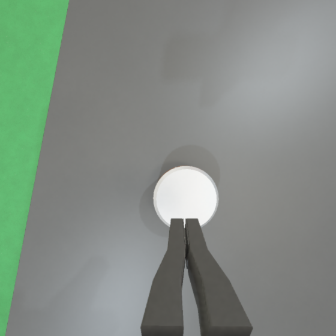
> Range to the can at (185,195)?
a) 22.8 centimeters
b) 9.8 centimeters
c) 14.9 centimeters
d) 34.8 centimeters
a
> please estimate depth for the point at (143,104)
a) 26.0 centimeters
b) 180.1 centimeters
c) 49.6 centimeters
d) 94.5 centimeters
a
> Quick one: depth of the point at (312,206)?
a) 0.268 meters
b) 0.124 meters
a
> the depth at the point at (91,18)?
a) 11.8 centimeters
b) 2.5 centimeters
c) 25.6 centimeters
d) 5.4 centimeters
c
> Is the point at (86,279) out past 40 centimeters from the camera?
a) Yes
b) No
b
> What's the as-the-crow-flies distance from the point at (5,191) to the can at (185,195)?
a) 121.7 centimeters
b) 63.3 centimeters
a
